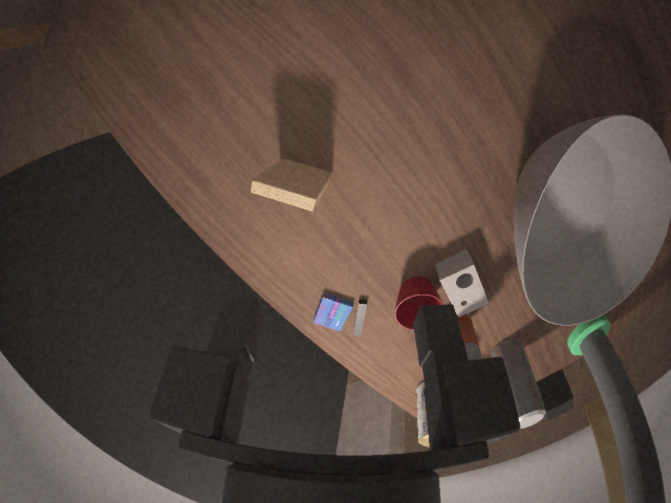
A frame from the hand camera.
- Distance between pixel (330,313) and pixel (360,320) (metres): 0.039
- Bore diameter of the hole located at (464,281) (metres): 0.020
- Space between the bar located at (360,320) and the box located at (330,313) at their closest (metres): 0.006
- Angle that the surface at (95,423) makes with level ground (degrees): 90
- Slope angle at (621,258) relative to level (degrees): 70
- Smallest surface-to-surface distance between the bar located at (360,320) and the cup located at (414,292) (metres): 0.039
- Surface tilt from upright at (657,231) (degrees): 12
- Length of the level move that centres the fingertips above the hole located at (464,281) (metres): 0.144
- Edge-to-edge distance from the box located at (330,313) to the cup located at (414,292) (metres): 0.057
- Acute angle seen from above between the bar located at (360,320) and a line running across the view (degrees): 86
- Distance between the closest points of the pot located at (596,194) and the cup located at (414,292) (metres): 0.089
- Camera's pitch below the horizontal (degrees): 57
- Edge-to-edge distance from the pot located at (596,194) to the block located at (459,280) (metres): 0.046
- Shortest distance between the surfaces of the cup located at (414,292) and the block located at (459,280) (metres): 0.008
